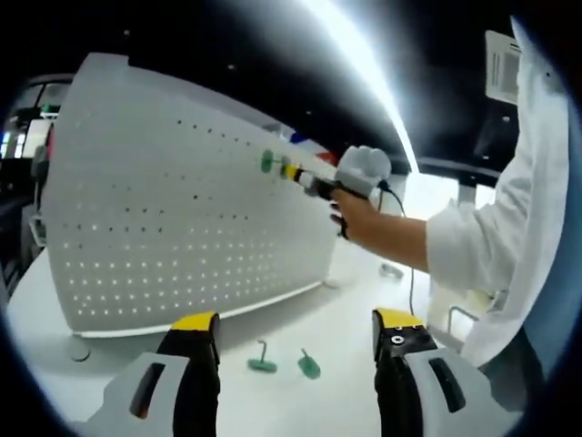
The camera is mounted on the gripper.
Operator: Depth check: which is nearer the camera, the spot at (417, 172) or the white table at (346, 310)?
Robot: The white table at (346, 310)
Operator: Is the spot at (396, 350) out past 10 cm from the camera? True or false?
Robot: False
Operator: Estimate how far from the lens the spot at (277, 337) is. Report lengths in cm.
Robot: Roughly 31.4 cm
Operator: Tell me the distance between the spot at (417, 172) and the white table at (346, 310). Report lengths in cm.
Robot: Roughly 529.1 cm
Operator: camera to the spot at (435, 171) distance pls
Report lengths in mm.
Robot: Roughly 3954 mm
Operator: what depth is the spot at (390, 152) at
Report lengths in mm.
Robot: Roughly 4086 mm
